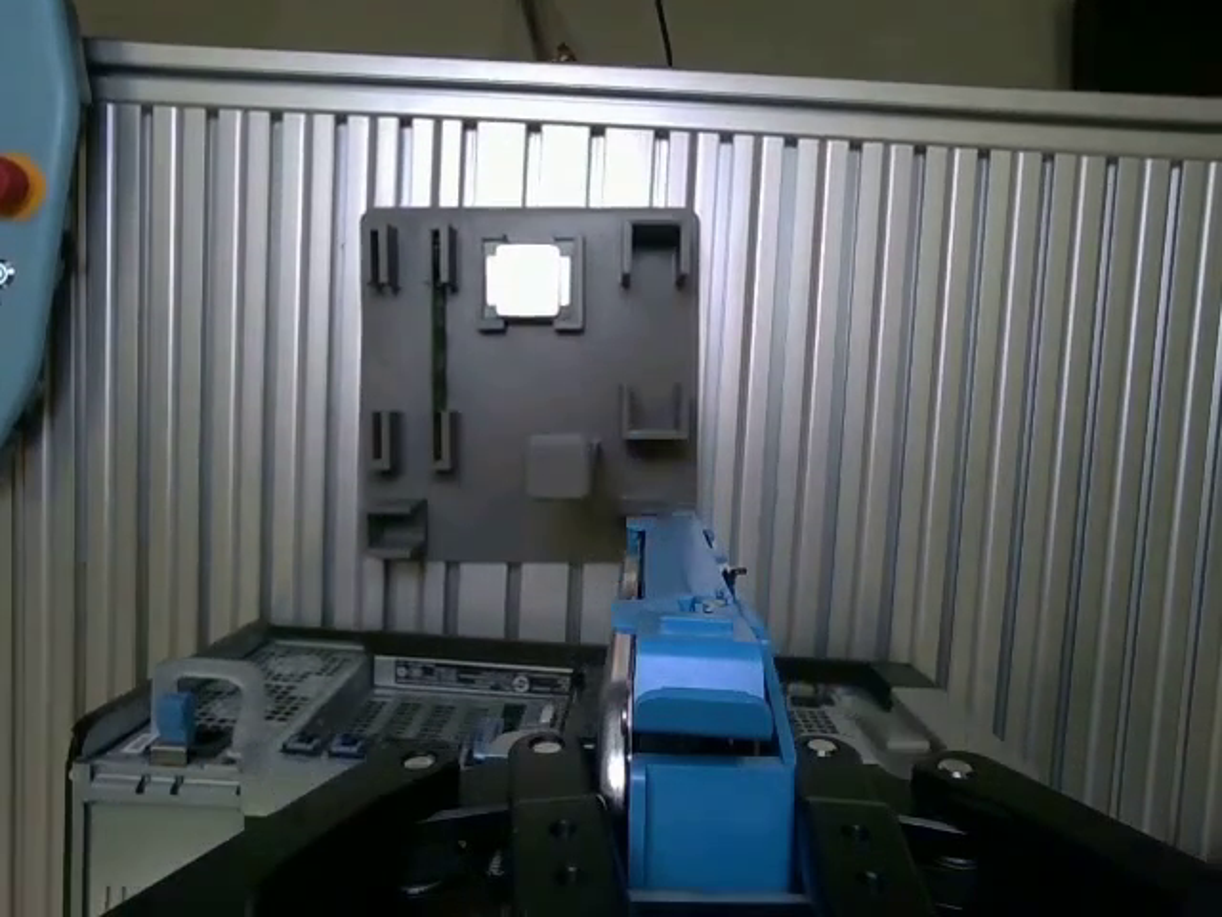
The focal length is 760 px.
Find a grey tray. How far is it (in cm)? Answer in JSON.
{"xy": [499, 402], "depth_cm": 45.9}
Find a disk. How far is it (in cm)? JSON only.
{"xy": [697, 767], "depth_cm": 10.5}
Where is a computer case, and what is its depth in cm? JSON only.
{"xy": [289, 698], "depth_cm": 38.5}
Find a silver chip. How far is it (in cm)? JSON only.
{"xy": [526, 281], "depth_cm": 44.2}
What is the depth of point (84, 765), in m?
0.31
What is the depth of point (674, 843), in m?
0.10
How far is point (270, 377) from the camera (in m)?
0.47
